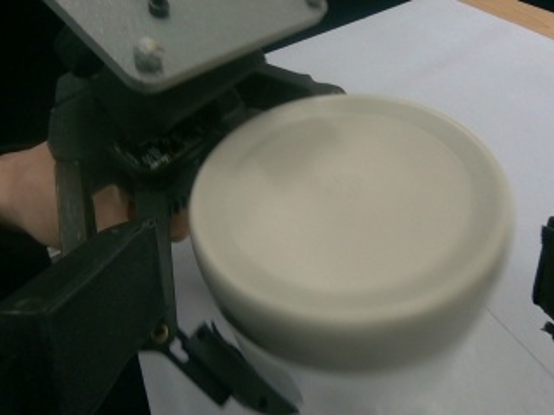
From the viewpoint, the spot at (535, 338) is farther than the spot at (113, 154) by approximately 0.084 metres.
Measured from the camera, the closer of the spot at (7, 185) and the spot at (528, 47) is the spot at (7, 185).
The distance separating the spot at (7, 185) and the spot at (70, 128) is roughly 0.093 metres.
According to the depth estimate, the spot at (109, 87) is 0.105 metres from the camera.
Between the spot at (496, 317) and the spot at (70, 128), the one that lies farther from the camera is the spot at (496, 317).
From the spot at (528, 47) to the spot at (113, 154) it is 0.465 metres.
